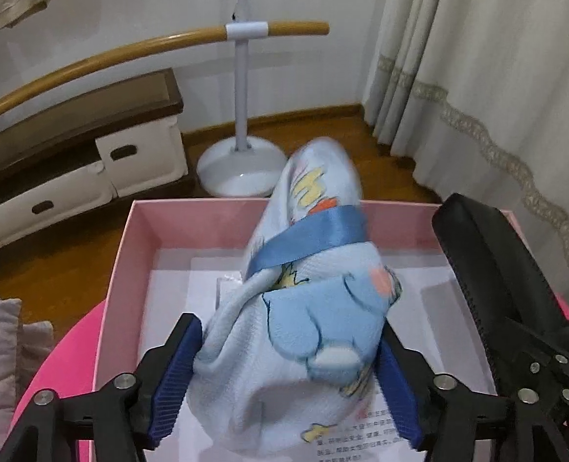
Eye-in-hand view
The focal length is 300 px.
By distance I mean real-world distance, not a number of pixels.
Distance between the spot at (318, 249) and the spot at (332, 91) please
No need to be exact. 6 feet
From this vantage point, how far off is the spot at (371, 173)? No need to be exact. 5 feet
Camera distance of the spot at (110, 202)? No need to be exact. 4 feet
